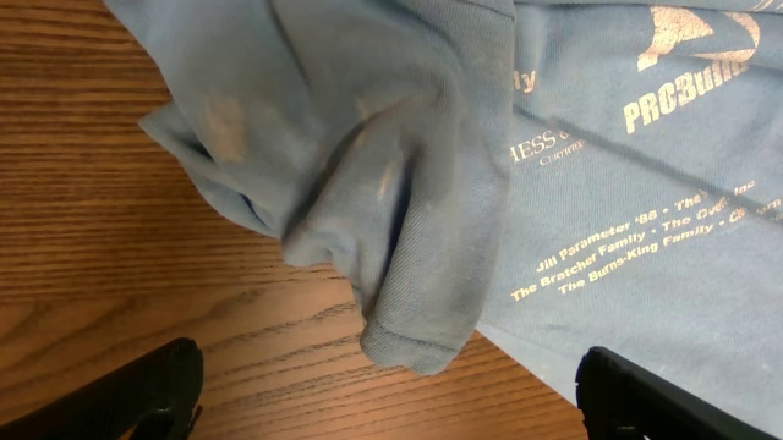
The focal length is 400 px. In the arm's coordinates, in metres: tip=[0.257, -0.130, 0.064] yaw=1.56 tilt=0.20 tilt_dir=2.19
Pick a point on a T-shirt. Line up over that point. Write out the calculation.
T-shirt: at (507, 152)
Going straight down, the gripper lands at: (371, 287)
Error right in the picture ≈ 0.051 m
Error up in the picture ≈ 0.041 m
Picture right, in the arm's axes = (cos(yaw), sin(yaw)) = (cos(1.56), sin(1.56)) = (0.011, 1.000)
Picture up, in the arm's axes = (-sin(yaw), cos(yaw)) = (-1.000, 0.011)
Move = error right · picture right + error up · picture up = 0.051 · (0.011, 1.000) + 0.041 · (-1.000, 0.011) = (-0.040, 0.051) m
New position = tip + move = (0.257, -0.130) + (-0.040, 0.051) = (0.217, -0.079) m
Distance to move = √((-0.040)² + 0.051²) = 0.065 m
Lined up before moving (within 0.02 m)? 0.065 ≥ 0.02, so no
